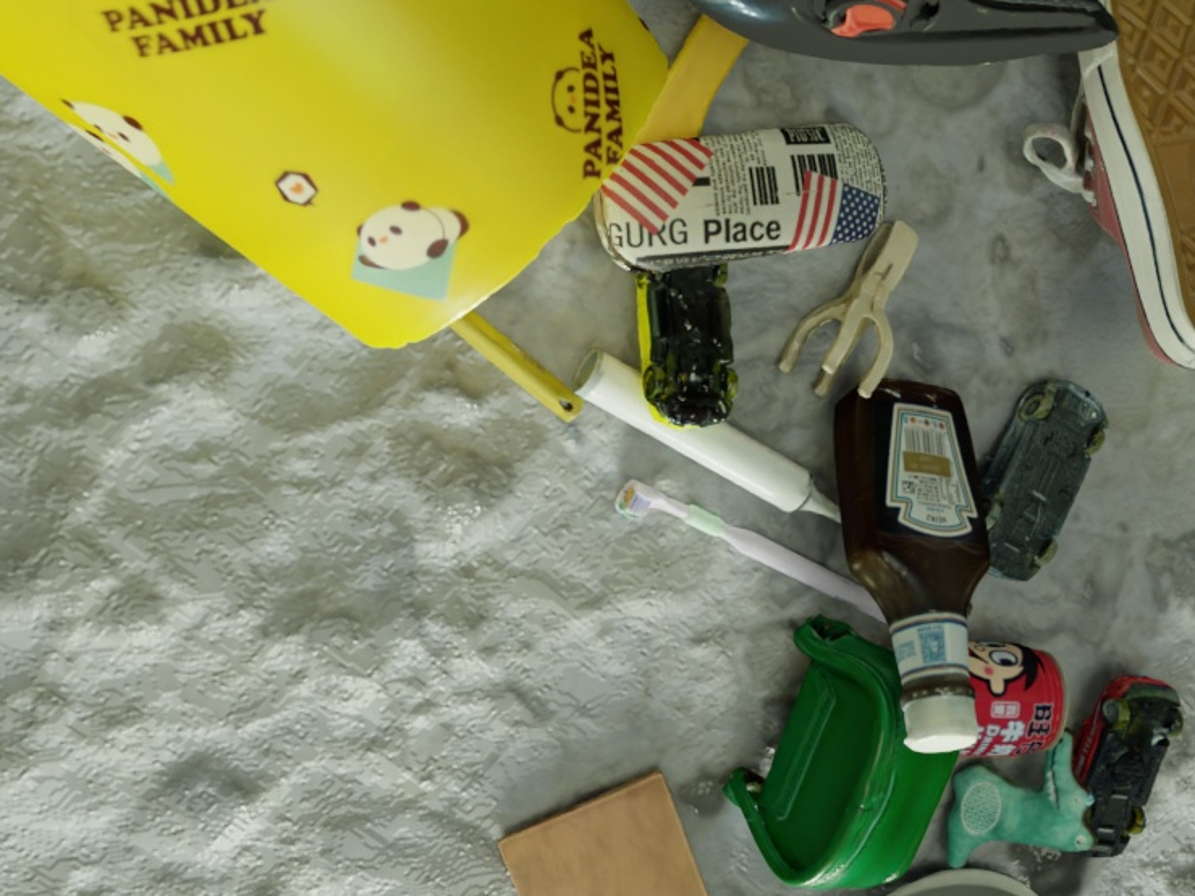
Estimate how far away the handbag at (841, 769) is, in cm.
81.0
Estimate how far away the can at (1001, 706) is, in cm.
86.0
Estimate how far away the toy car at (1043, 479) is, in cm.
85.3
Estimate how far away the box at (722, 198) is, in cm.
74.5
